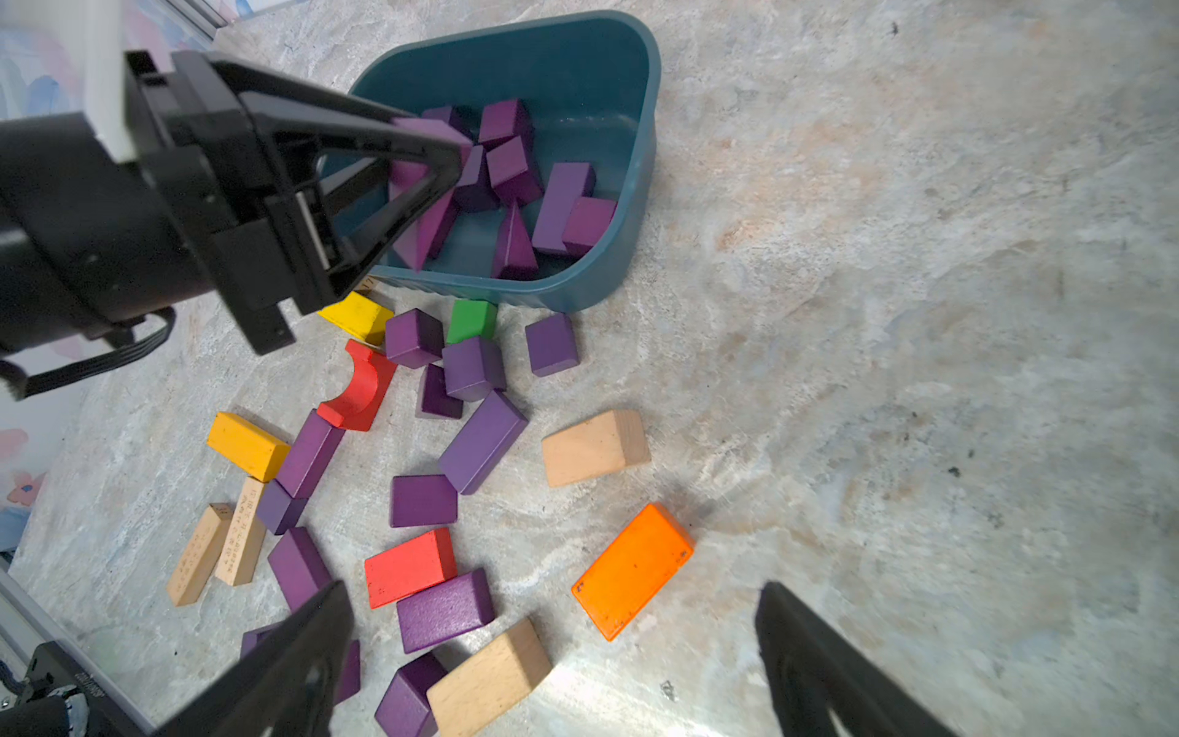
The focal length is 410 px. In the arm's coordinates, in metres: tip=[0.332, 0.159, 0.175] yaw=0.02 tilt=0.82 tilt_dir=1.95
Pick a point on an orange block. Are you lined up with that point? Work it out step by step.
Orange block: at (631, 572)
Where the gripper would land if lowered vertically: (656, 549)
Error right in the picture ≈ -0.013 m
Error up in the picture ≈ -0.012 m
Picture right, in the arm's axes = (cos(yaw), sin(yaw)) = (cos(0.02), sin(0.02)) = (1.000, 0.020)
Picture up, in the arm's axes = (-sin(yaw), cos(yaw)) = (-0.020, 1.000)
Move = error right * picture right + error up * picture up = -0.013 * (1.000, 0.020) + (-0.012) * (-0.020, 1.000) = (-0.013, -0.012) m
Target = tip + move = (0.332, 0.159) + (-0.013, -0.012) = (0.319, 0.147) m
Length of the move = sqrt((-0.013)^2 + (-0.012)^2) = 0.018 m
Lined up (within 0.02 m)? 0.018 < 0.02, so yes
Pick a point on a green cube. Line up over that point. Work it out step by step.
Green cube: at (473, 320)
Where the gripper would land if lowered vertically: (656, 549)
Error right in the picture ≈ -0.121 m
Error up in the picture ≈ 0.136 m
Picture right, in the arm's axes = (cos(yaw), sin(yaw)) = (cos(0.02), sin(0.02)) = (1.000, 0.020)
Picture up, in the arm's axes = (-sin(yaw), cos(yaw)) = (-0.020, 1.000)
Move = error right * picture right + error up * picture up = -0.121 * (1.000, 0.020) + 0.136 * (-0.020, 1.000) = (-0.124, 0.134) m
Target = tip + move = (0.332, 0.159) + (-0.124, 0.134) = (0.208, 0.293) m
Length of the move = sqrt((-0.124)^2 + 0.134^2) = 0.183 m
Lined up before the move (within 0.02 m)? 0.183 >= 0.02, so no
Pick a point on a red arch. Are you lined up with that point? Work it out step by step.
Red arch: at (359, 386)
Where the gripper would land if lowered vertically: (656, 549)
Error right in the picture ≈ -0.226 m
Error up in the picture ≈ 0.102 m
Picture right, in the arm's axes = (cos(yaw), sin(yaw)) = (cos(0.02), sin(0.02)) = (1.000, 0.020)
Picture up, in the arm's axes = (-sin(yaw), cos(yaw)) = (-0.020, 1.000)
Move = error right * picture right + error up * picture up = -0.226 * (1.000, 0.020) + 0.102 * (-0.020, 1.000) = (-0.228, 0.097) m
Target = tip + move = (0.332, 0.159) + (-0.228, 0.097) = (0.104, 0.256) m
Length of the move = sqrt((-0.228)^2 + 0.097^2) = 0.248 m
Lined up (within 0.02 m)? 0.248 >= 0.02, so no
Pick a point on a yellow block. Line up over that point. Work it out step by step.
Yellow block: at (357, 317)
Where the gripper would land if lowered vertically: (656, 549)
Error right in the picture ≈ -0.231 m
Error up in the picture ≈ 0.155 m
Picture right, in the arm's axes = (cos(yaw), sin(yaw)) = (cos(0.02), sin(0.02)) = (1.000, 0.020)
Picture up, in the arm's axes = (-sin(yaw), cos(yaw)) = (-0.020, 1.000)
Move = error right * picture right + error up * picture up = -0.231 * (1.000, 0.020) + 0.155 * (-0.020, 1.000) = (-0.234, 0.150) m
Target = tip + move = (0.332, 0.159) + (-0.234, 0.150) = (0.098, 0.309) m
Length of the move = sqrt((-0.234)^2 + 0.150^2) = 0.278 m
Lined up before the move (within 0.02 m)? 0.278 >= 0.02, so no
